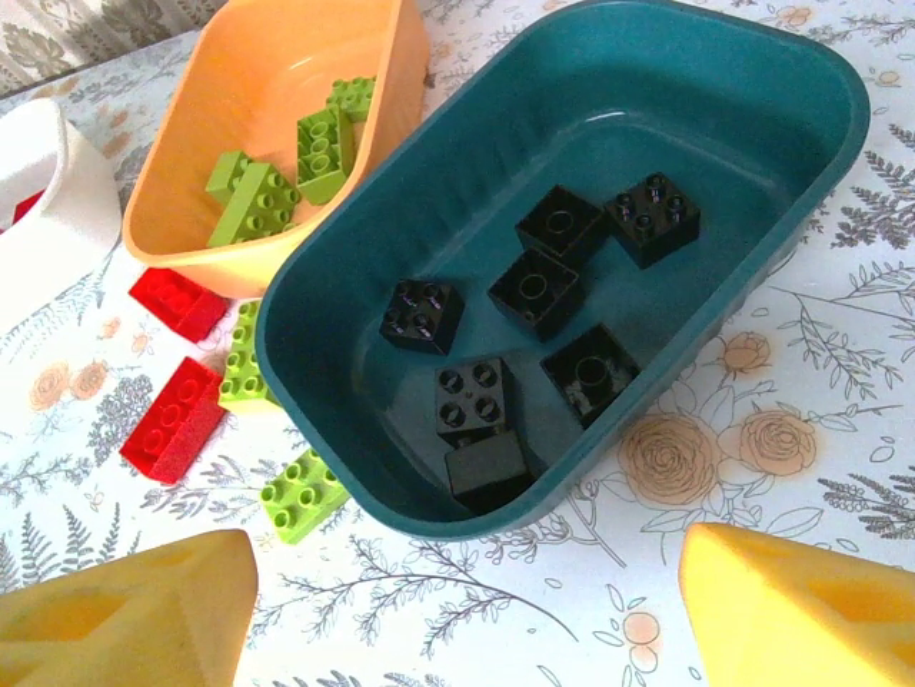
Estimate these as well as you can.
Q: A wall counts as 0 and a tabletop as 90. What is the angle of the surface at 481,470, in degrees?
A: 89 degrees
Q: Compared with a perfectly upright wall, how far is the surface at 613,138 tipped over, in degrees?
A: 89 degrees
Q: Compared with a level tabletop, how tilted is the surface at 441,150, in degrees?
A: 83 degrees
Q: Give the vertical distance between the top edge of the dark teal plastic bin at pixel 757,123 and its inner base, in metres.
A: 0.063 metres
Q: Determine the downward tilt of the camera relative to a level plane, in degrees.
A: 57 degrees
